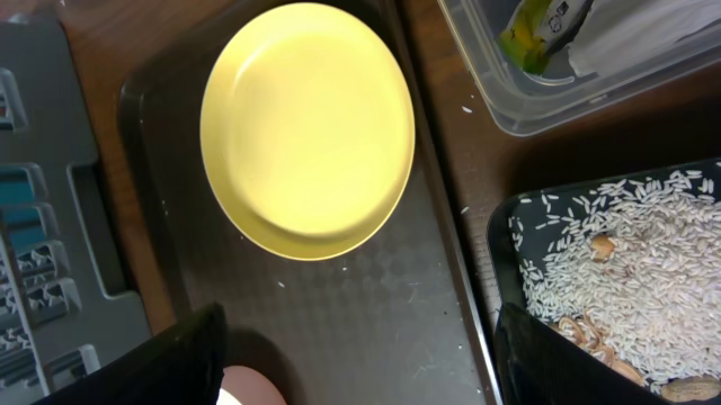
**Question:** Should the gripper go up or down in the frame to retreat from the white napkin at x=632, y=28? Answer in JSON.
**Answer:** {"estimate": "down"}

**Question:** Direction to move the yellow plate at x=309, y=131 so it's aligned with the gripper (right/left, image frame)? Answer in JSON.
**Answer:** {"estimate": "right"}

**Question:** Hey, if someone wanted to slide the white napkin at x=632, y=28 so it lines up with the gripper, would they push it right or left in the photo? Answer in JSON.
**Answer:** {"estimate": "left"}

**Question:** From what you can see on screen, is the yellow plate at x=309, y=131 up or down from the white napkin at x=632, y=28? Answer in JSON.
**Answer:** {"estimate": "down"}

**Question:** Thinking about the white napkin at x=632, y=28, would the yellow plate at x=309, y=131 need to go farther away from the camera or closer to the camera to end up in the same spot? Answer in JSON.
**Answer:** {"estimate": "closer"}

